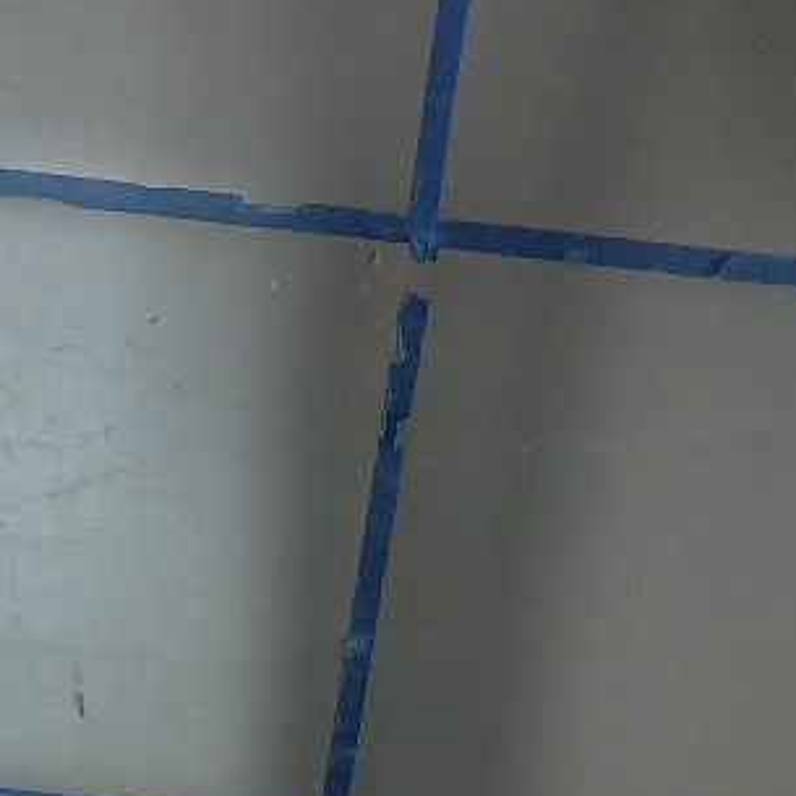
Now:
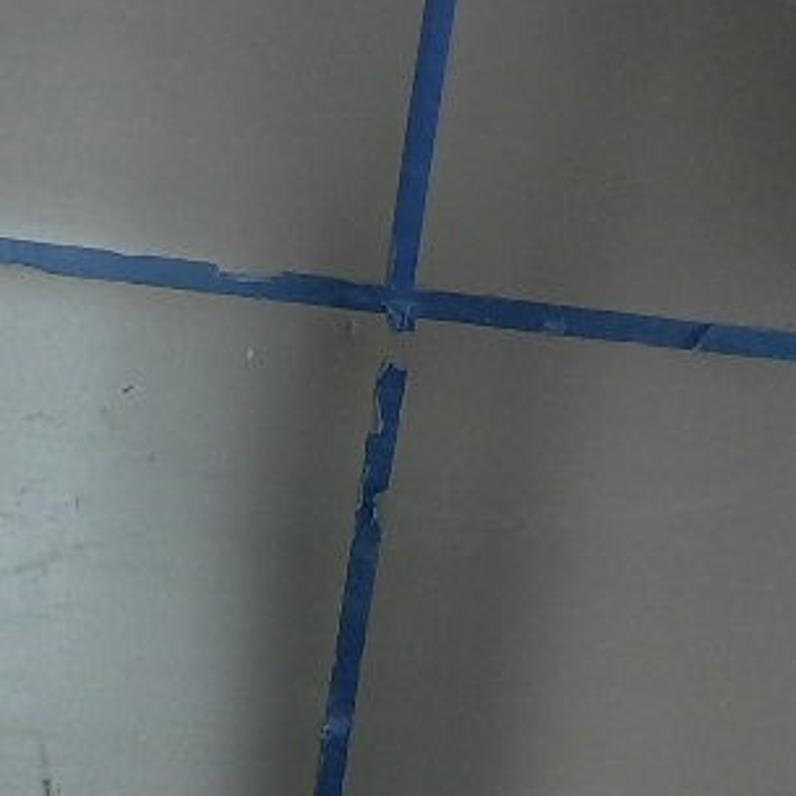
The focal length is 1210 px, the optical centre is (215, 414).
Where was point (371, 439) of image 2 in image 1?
[394, 368]
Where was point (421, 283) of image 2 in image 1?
[444, 213]
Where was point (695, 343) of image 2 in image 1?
[716, 271]
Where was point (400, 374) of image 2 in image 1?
[422, 304]
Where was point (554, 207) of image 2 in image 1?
[578, 136]
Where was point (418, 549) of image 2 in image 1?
[439, 474]
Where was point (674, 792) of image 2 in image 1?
[685, 706]
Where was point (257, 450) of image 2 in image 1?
[281, 379]
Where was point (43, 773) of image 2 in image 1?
[75, 689]
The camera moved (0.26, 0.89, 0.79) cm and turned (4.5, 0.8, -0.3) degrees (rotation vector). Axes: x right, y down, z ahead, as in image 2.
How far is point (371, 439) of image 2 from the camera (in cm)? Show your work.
Same point in image 1: (394, 368)
Lens distortion: small
With the camera's turn undone = (394, 368) rotated by (-4.5, -0.8, 0.3) degrees = (377, 464)
Parallax in y = 464 - 439 = 25 px
Pixels from centre = 464 - 414 = 50 px
Depth = (focal length × move down - pixels from centre × move ahead) / parallax = (1210 × 0.89 - 50 × 0.79) / 25 = (1076.9 - 39.5) / 25 = 1037.4 / 25 = 41.5 cm
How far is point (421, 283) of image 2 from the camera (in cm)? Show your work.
Same point in image 1: (444, 213)
Lens distortion: small
With the camera's turn undone = (444, 213) rotated by (-4.5, -0.8, 0.3) degrees = (425, 311)
Parallax in y = 311 - 283 = 28 px
Pixels from centre = 311 - 414 = -103 px
Depth = (focal length × move down - pixels from centre × move ahead) / parallax = (1210 × 0.89 - (-103) × 0.79) / 28 = (1076.9 - (-81.37)) / 28 = 1158.27 / 28 = 41.4 cm
